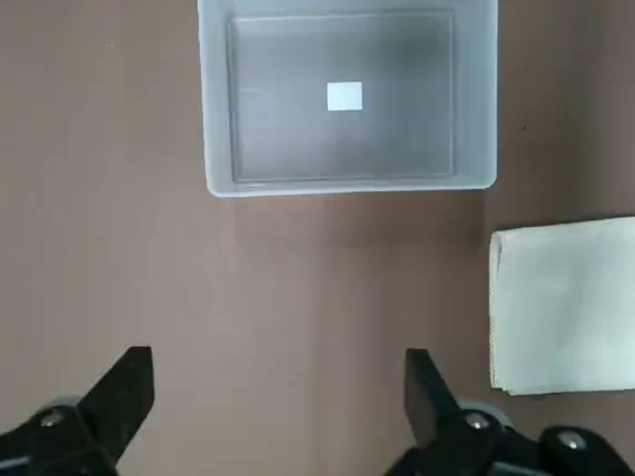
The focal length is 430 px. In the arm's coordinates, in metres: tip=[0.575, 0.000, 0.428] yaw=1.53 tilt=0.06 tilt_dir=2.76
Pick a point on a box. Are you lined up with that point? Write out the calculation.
Box: at (215, 86)
Spot straight below the gripper: (297, 231)
Offset right in the image ≈ -0.095 m
Offset up in the image ≈ 0.178 m
Image right, in the arm's axes = (cos(yaw), sin(yaw)) = (cos(1.53), sin(1.53)) = (0.041, 0.999)
Image up, in the arm's axes = (-sin(yaw), cos(yaw)) = (-0.999, 0.041)
Move = offset right × image right + offset up × image up = -0.095 × (0.041, 0.999) + 0.178 × (-0.999, 0.041) = (-0.182, -0.088) m
Goal = tip + move = (0.575, 0.000) + (-0.182, -0.088) = (0.393, -0.088) m
Length of the move = √((-0.182)² + (-0.088)²) = 0.202 m
Lined up (within 0.02 m)? 0.202 ≥ 0.02, so no
